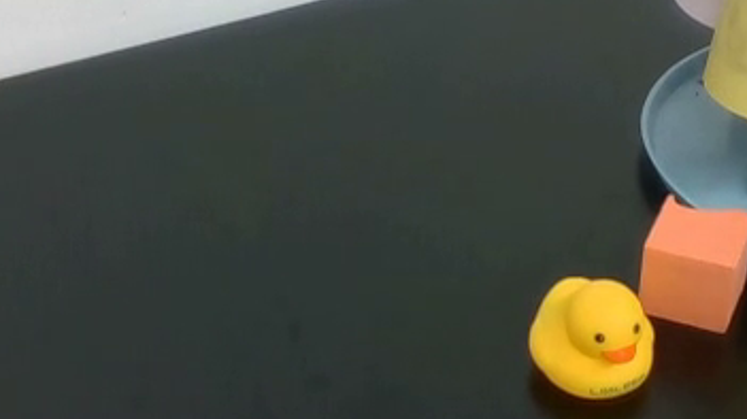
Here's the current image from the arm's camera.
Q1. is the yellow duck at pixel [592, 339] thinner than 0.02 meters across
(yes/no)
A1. no

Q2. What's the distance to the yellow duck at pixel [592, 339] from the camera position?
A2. about 18.8 inches

